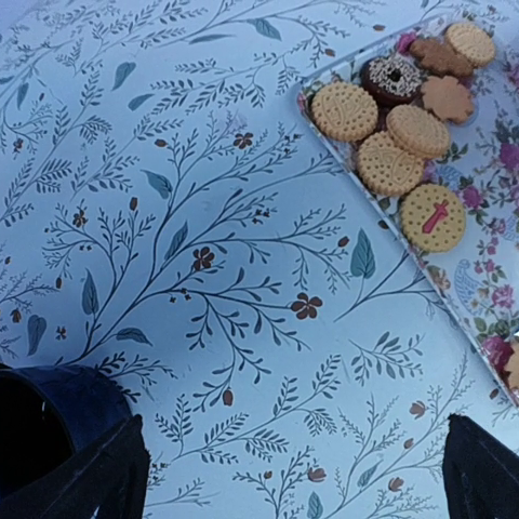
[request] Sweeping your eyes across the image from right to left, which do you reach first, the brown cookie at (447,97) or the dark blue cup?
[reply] The brown cookie.
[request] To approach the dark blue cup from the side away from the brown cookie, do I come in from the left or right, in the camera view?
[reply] Left.
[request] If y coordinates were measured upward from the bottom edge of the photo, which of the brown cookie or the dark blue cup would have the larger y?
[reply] The brown cookie.
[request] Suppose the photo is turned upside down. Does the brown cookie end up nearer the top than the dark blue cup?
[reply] No.
